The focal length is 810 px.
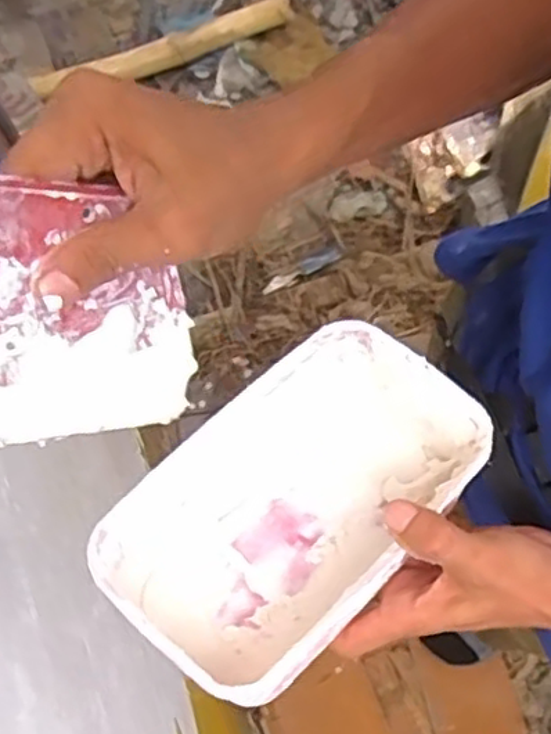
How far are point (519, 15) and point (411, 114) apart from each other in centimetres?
6.9

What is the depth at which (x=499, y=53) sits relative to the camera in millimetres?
380

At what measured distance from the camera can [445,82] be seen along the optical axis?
371 mm

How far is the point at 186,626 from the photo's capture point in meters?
0.409

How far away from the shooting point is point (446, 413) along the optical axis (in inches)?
16.11

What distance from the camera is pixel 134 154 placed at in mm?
314

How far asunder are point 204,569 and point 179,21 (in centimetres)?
172.1

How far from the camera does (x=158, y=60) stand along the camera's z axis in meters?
1.803

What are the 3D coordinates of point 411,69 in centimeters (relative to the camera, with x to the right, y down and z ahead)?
(6.0, -12.5, 35.9)

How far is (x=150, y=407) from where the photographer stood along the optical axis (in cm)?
38.3

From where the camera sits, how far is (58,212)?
0.319 metres

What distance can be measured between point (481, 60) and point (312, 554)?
9.97 inches

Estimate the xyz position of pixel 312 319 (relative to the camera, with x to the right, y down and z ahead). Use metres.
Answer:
(0.073, -0.080, 1.512)

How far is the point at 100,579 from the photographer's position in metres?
0.365

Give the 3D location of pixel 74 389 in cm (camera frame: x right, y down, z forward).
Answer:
(-8.4, 1.2, 35.3)
